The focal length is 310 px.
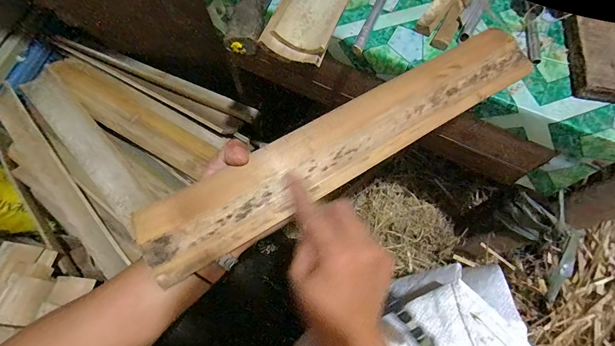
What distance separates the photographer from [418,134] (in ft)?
1.010

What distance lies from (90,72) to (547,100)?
761mm

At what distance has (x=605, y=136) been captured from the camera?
1.006 ft

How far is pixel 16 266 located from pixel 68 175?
16.8 centimetres

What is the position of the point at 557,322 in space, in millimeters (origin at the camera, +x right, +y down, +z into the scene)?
(409, 245, 494)

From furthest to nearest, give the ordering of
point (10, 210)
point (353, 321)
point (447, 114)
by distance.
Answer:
point (10, 210) → point (447, 114) → point (353, 321)

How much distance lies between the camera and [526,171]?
400 millimetres

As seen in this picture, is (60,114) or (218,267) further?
(60,114)

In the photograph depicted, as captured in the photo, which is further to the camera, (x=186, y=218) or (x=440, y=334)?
(x=440, y=334)

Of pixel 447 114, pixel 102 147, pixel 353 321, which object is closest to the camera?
pixel 353 321

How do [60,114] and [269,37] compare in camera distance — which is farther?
[60,114]

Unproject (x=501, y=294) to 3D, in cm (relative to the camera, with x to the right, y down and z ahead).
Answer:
(24.5, 15.3, 38.3)

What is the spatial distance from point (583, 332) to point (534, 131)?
0.373m

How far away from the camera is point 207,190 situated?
27.6 cm

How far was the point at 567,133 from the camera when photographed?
1.055 ft

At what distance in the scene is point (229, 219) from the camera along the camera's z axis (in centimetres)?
26.8

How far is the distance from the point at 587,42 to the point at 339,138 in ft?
0.984

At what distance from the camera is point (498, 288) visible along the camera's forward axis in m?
0.390

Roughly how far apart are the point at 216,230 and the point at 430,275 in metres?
0.341

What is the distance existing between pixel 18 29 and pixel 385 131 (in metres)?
0.764

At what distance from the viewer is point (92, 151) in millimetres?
571

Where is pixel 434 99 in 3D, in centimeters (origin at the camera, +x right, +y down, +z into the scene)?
(13.2, -7.6, 31.6)

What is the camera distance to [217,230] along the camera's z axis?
0.265 meters
